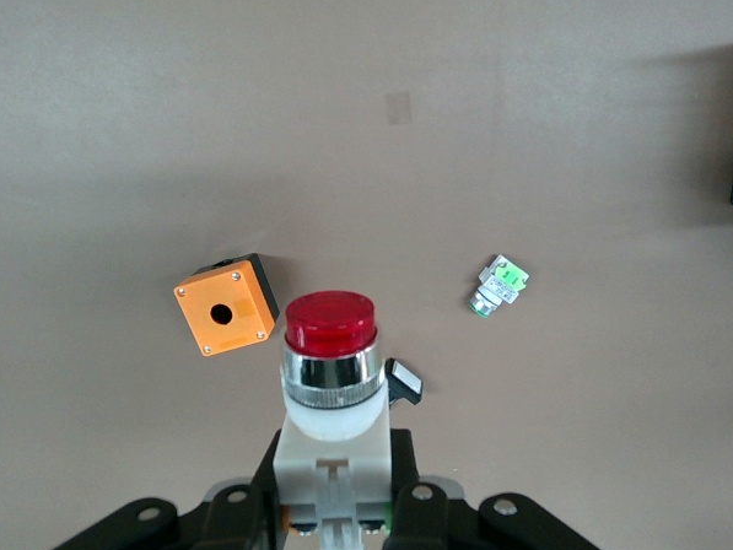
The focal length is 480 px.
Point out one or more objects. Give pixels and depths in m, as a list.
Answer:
- green-capped button (497, 285): 0.487 m
- orange box (226, 308): 0.482 m
- red button (330, 370): 0.117 m

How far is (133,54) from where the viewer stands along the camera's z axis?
1.491ft

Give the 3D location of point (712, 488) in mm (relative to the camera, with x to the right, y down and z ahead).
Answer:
(441, 271, 593)

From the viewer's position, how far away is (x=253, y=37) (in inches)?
17.62

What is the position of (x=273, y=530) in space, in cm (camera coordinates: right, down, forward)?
(-2.5, 6.8, 12.5)

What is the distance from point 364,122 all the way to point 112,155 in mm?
258

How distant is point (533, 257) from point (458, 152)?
0.453ft

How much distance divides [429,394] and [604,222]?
272 mm

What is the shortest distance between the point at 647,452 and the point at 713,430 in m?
0.081

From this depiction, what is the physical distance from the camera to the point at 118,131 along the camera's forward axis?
47.7 centimetres

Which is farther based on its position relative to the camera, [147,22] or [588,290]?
[588,290]

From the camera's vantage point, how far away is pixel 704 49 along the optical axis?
0.440 meters

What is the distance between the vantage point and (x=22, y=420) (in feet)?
1.918

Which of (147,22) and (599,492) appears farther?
(599,492)

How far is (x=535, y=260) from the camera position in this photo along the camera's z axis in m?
0.507

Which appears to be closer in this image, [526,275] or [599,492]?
[526,275]

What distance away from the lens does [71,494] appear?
618mm

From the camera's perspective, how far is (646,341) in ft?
1.749
